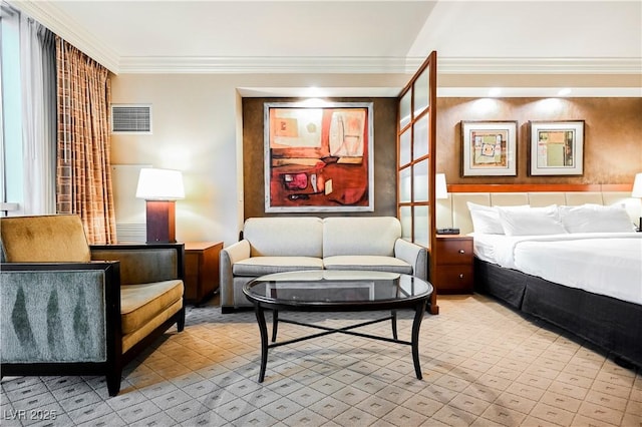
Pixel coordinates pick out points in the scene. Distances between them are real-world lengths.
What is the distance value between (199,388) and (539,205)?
14.1 ft

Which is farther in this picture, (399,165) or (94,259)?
(399,165)

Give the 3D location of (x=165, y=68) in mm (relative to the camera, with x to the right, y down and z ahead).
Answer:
(-1720, -1598, 3912)

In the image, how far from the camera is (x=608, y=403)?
5.58ft

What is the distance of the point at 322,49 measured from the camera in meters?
3.71

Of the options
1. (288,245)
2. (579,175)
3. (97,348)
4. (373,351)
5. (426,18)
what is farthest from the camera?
(579,175)

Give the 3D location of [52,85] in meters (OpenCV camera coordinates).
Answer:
(-2.38, -1.13, 3.14)

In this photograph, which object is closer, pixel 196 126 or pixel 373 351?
pixel 373 351

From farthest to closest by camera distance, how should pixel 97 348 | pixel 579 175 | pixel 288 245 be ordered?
pixel 579 175
pixel 288 245
pixel 97 348

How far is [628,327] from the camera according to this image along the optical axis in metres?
2.06

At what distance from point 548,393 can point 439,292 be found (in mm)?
2063

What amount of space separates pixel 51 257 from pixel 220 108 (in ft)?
7.71

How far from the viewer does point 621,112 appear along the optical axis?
14.8ft

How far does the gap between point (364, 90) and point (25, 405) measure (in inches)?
151

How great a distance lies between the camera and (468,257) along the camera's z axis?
3850 mm

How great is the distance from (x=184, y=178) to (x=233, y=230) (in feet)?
2.60

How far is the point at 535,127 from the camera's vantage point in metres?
4.43

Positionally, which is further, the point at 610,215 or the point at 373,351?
the point at 610,215

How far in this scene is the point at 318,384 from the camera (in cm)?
190

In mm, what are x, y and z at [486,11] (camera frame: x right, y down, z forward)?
(1426, -1747, 3066)

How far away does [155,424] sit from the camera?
1545 millimetres

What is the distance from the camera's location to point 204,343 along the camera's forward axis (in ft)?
8.23

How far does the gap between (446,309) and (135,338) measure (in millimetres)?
2599
